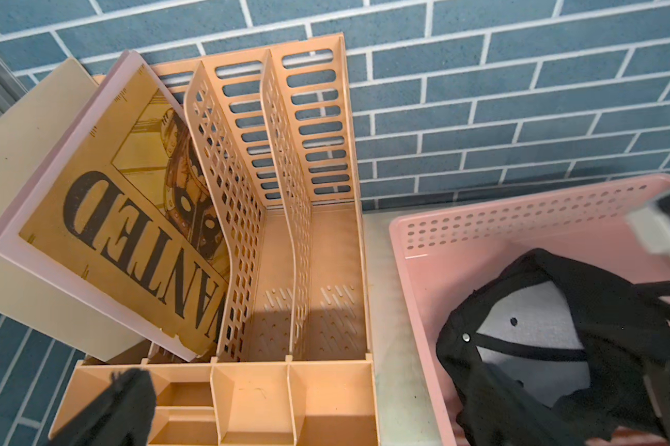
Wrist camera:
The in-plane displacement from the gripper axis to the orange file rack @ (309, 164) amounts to 0.002m to the left and 0.131m down.
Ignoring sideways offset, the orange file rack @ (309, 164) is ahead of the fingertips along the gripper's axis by 0.402m.
